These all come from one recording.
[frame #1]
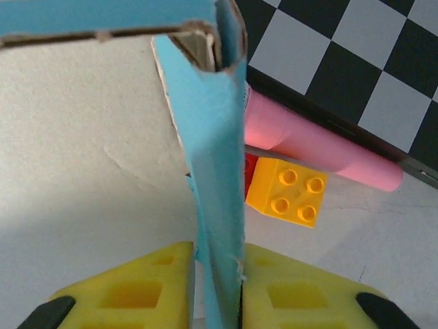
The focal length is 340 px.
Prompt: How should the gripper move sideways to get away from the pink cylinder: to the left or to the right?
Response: Left.

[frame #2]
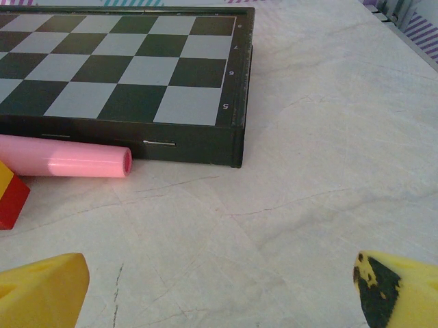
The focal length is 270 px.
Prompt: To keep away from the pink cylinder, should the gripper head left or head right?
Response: Right.

